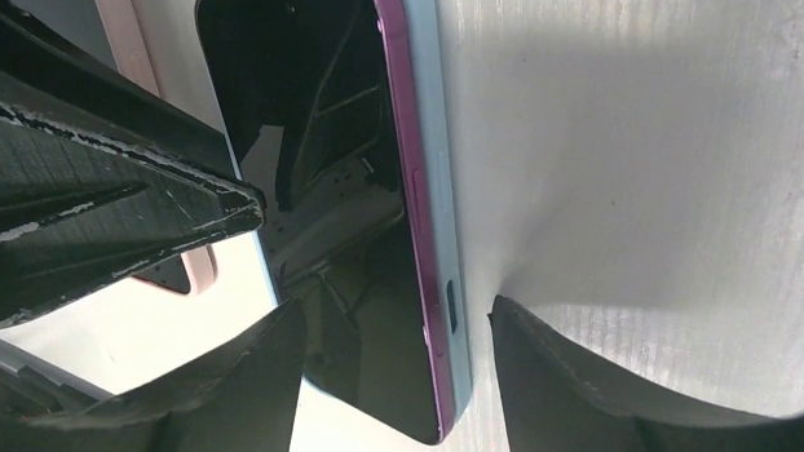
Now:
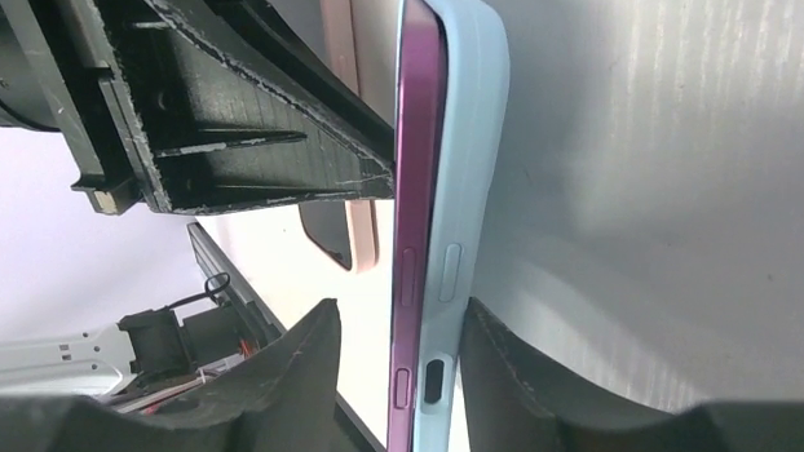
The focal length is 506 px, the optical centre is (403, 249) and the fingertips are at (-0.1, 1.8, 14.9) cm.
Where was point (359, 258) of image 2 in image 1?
[199, 279]
